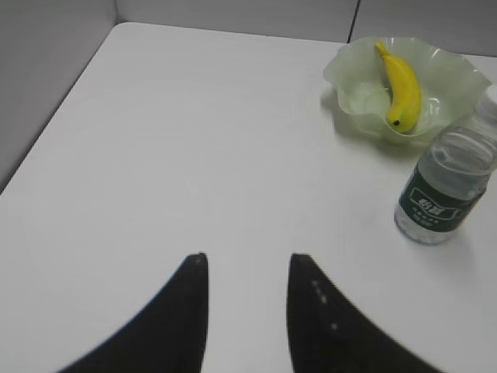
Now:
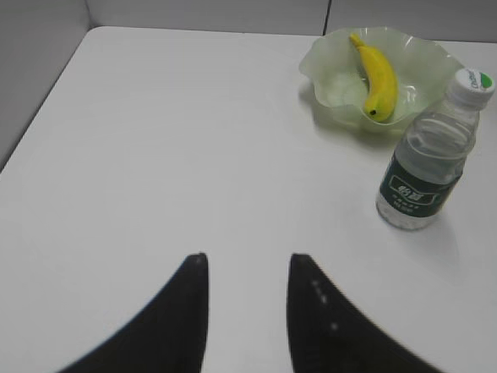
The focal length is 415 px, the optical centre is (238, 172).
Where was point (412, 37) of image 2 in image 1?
[438, 49]
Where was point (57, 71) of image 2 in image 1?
[83, 65]
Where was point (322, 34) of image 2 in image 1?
[347, 41]
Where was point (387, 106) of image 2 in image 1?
[411, 117]
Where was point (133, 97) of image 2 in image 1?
[155, 94]
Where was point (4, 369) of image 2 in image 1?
[16, 355]
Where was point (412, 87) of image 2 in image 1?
[436, 100]
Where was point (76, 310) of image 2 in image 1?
[89, 302]
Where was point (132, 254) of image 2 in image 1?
[147, 250]
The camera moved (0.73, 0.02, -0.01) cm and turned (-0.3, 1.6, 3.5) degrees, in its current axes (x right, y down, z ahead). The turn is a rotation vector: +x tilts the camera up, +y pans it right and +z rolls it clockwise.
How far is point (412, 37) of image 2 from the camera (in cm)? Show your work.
In image 1: (438, 49)
Lens distortion: small
With the camera's turn undone = (438, 49) rotated by (0.3, -1.6, -3.5) degrees = (416, 37)
Disparity in x = 416 - 412 = 4 px, too small to triangulate
Estimated depth ≈ 59.6 cm
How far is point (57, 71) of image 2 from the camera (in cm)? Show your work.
In image 1: (83, 65)
Lens distortion: small
With the camera's turn undone = (83, 65) rotated by (0.3, -1.6, -3.5) degrees = (63, 72)
Disparity in x = 63 - 57 = 6 px, too small to triangulate
Estimated depth ≈ 60.1 cm
